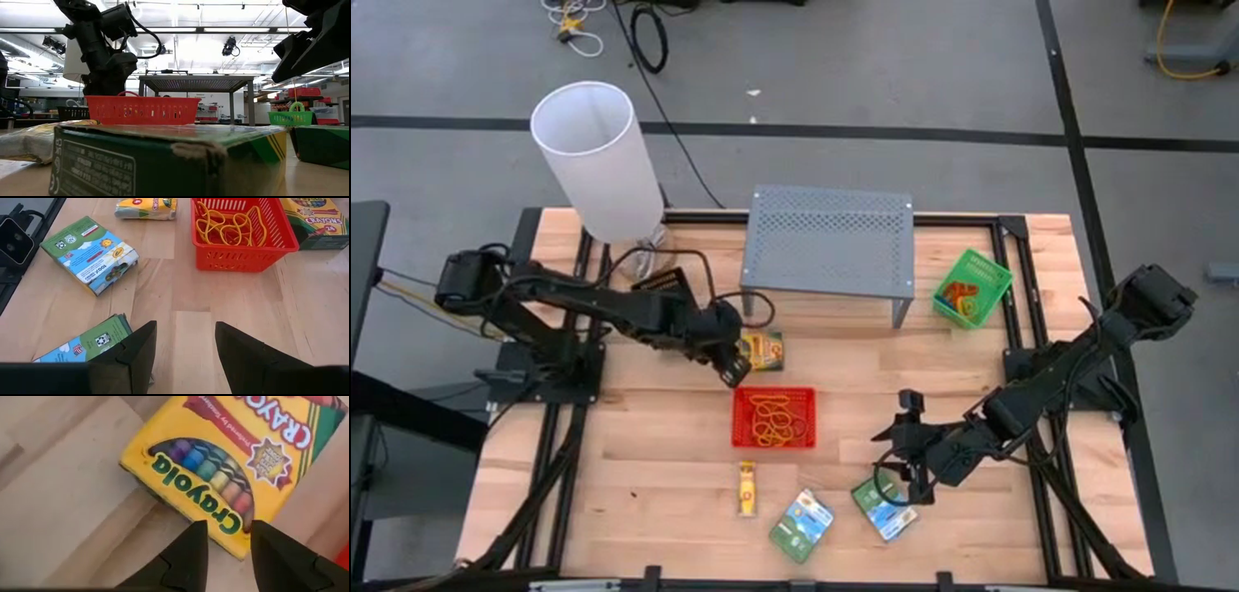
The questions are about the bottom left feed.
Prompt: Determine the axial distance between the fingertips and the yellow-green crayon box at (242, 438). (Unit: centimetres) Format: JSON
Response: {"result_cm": 3.5}

